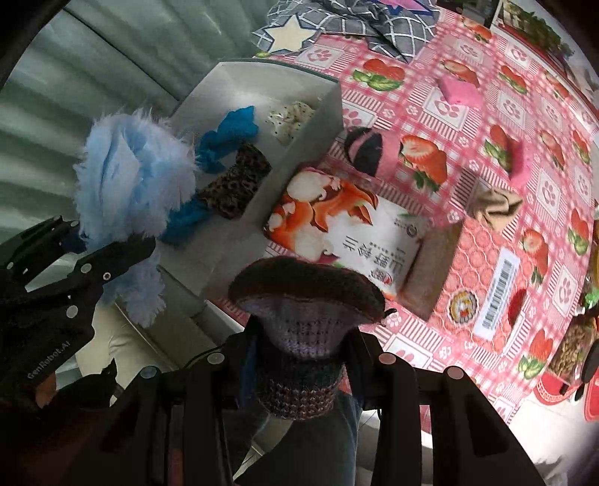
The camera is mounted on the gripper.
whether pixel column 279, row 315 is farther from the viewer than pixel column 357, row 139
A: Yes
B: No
B
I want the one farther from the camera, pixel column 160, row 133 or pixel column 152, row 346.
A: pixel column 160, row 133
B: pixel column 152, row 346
B
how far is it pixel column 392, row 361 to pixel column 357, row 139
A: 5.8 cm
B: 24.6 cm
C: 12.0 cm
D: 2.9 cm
B
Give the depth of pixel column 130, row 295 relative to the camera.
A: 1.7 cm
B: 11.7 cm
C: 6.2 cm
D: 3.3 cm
B
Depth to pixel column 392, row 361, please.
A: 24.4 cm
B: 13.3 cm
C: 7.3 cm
C
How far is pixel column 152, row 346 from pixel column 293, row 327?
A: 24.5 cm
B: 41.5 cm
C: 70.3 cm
C
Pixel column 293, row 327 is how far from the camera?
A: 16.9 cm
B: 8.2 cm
B
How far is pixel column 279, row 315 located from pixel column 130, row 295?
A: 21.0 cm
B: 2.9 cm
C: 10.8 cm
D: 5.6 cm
C
